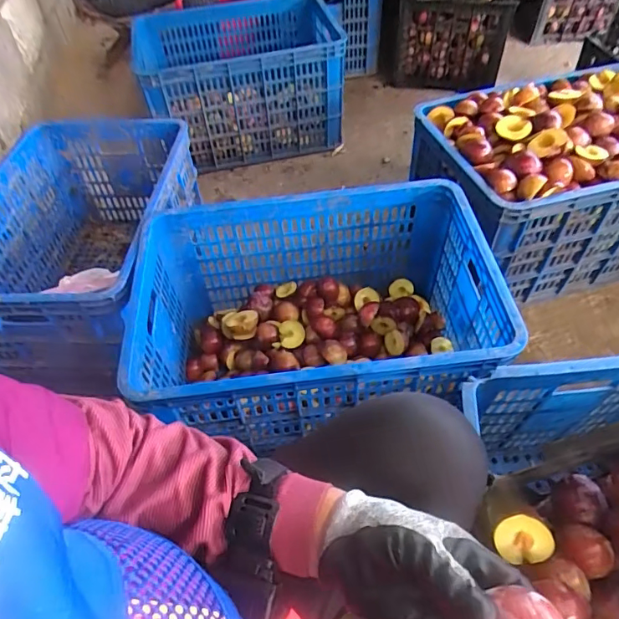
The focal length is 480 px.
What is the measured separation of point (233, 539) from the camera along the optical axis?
345 millimetres

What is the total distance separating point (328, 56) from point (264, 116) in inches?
9.97

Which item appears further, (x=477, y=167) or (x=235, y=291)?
(x=235, y=291)

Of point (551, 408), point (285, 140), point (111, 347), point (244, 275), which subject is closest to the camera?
point (551, 408)

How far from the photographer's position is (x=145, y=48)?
1.335 m

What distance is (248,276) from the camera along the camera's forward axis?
96.5 centimetres

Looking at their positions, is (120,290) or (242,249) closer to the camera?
(120,290)

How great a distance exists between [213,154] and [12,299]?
29.87 inches

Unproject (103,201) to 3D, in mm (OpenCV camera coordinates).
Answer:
(-497, -261, 1165)

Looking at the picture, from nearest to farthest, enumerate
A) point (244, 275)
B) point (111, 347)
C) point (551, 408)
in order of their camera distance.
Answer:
point (551, 408) → point (111, 347) → point (244, 275)

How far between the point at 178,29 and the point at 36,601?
1.318 meters

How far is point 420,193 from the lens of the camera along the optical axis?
80.5cm

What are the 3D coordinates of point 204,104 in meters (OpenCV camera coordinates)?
(-0.260, -0.506, 1.196)

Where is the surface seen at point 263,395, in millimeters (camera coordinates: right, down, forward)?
(-62, 118, 663)

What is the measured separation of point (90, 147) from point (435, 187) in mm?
734

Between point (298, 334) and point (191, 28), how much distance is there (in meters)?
0.852

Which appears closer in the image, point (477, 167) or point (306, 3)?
point (477, 167)

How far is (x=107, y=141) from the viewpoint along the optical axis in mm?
1030

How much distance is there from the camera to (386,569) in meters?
0.317

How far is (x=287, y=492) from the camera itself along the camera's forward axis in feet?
1.168

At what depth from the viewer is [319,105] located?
4.090 feet

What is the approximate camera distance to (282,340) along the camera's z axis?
2.985ft

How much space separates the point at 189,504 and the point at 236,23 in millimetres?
1274
